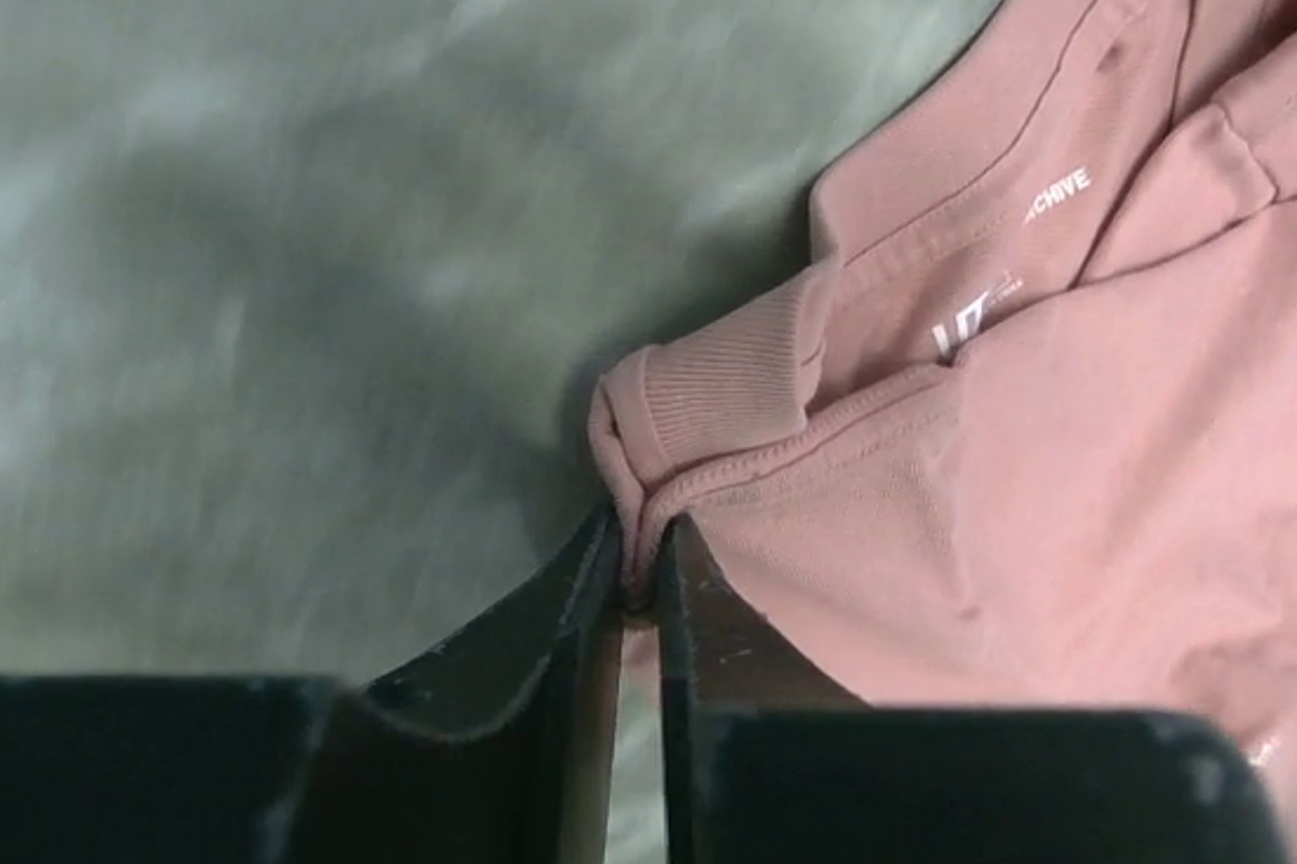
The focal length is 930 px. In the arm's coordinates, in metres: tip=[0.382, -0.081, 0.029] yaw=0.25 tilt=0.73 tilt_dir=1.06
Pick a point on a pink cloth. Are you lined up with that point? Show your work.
Pink cloth: at (1076, 429)
Spot straight below the gripper: (616, 505)
Error right in the image ≈ 0.127 m
Error up in the image ≈ -0.014 m, ignoring height (the point only appears above the landing spot because of the viewpoint)
Image right, in the arm's axes = (cos(yaw), sin(yaw)) = (cos(0.25), sin(0.25)) = (0.969, 0.247)
Image up, in the arm's axes = (-sin(yaw), cos(yaw)) = (-0.247, 0.969)
Move = error right × image right + error up × image up = 0.127 × (0.969, 0.247) + (-0.014) × (-0.247, 0.969) = (0.127, 0.018) m
Goal = tip + move = (0.382, -0.081) + (0.127, 0.018) = (0.509, -0.063) m
Length of the move = √(0.127² + 0.018²) = 0.128 m
Lined up (within 0.02 m)? 0.128 ≥ 0.02, so no
